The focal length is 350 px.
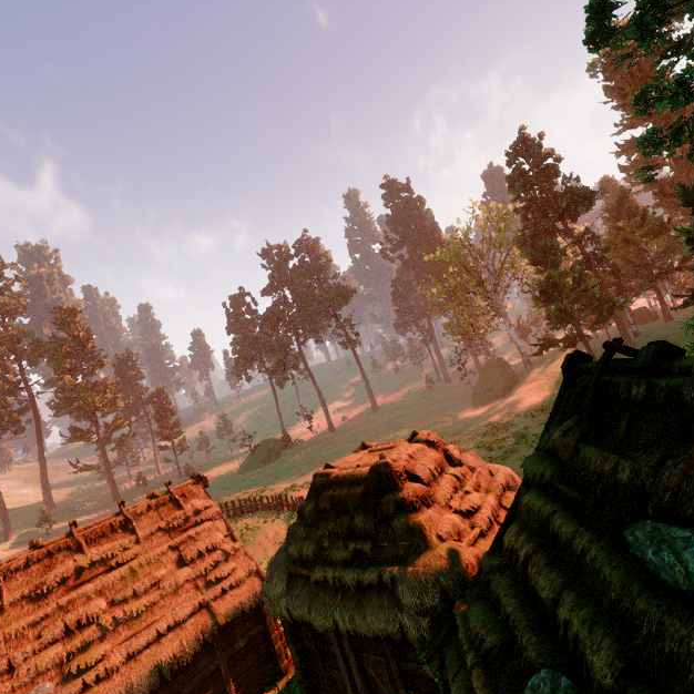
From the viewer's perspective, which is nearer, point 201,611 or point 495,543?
point 495,543

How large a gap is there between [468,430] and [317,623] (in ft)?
98.6

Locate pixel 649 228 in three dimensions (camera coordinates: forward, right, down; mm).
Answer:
(42154, 35685, -13938)

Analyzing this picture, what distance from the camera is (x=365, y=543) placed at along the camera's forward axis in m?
9.26

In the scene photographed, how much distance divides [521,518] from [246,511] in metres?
28.1

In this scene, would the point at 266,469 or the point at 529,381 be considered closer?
the point at 529,381

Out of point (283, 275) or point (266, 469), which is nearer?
point (266, 469)

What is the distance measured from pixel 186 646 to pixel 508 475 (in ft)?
39.5

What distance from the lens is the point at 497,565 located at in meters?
6.27

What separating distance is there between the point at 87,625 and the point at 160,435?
2143 inches

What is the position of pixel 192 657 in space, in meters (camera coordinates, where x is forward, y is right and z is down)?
(12.06, -5.31, 10.68)

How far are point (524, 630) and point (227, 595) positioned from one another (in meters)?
12.2

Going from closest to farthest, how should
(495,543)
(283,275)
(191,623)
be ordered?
1. (495,543)
2. (191,623)
3. (283,275)

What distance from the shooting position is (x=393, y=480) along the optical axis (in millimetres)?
9743

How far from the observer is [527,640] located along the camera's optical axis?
186 inches

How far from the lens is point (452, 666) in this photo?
6.28 meters

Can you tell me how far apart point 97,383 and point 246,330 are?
25977 mm

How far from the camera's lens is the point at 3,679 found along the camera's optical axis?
33.1ft

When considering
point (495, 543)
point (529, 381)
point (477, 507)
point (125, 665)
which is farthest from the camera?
point (529, 381)

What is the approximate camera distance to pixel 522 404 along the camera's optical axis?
3772 centimetres

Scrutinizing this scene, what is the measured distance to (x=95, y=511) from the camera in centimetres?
5355

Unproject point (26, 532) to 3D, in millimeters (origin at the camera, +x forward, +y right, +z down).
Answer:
(47749, -43538, 25198)

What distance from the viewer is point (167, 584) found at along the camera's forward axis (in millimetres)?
13028
